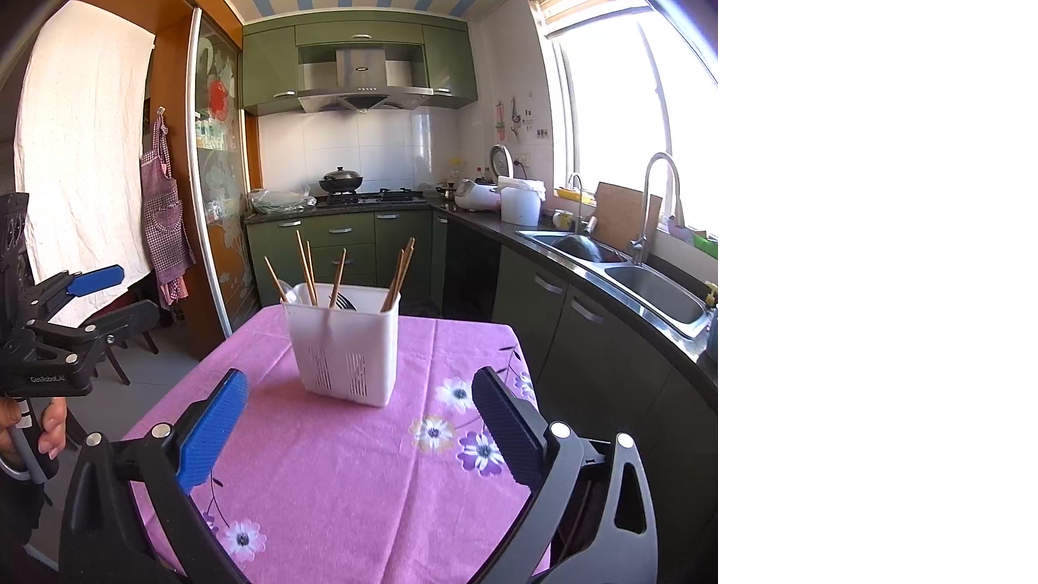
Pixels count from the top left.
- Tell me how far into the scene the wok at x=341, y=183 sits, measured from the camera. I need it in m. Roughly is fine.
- 1.8 m
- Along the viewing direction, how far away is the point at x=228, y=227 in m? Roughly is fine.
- 1.5 m
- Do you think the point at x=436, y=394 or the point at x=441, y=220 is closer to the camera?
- the point at x=436, y=394
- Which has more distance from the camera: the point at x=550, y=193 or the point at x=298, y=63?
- the point at x=298, y=63
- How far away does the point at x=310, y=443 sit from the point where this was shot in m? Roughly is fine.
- 0.3 m
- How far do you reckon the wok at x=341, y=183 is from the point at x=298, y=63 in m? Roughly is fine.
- 1.0 m
